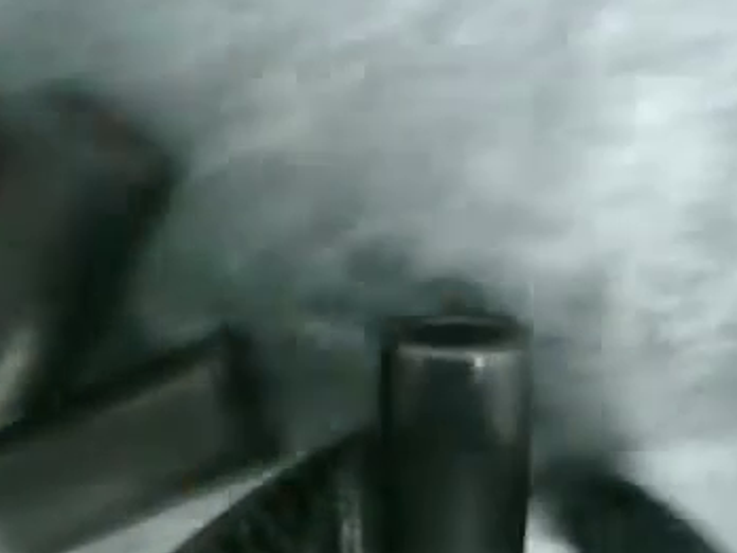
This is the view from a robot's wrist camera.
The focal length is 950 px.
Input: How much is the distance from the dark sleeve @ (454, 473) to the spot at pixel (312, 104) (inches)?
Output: 1.8 inches
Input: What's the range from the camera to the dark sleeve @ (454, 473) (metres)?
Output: 0.104 metres
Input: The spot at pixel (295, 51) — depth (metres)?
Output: 0.112 metres
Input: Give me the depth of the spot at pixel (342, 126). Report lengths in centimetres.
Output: 11.3 centimetres
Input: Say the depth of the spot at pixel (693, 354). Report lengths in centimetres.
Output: 11.2 centimetres
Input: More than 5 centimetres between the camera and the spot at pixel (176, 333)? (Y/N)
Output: Y
